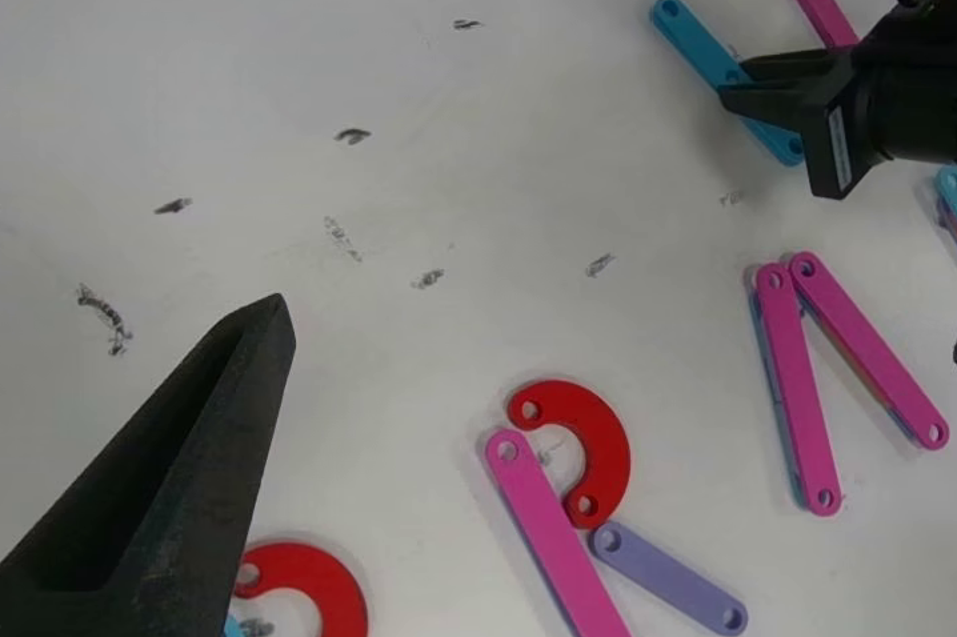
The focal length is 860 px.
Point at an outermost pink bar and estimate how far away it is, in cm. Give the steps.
Position in the image: (776, 295)
Edge pixels: (768, 264), (826, 514)
Size in pixels = sqrt((826 - 768)^2 + (514 - 264)^2) = 257 px
True size: about 13.1 cm
Depth = focal length * true size / size in pixels = 860 * 13.1 / 257 = 43.8 cm
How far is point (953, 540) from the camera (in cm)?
46.3
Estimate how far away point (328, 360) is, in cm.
37.6
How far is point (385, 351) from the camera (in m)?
0.385
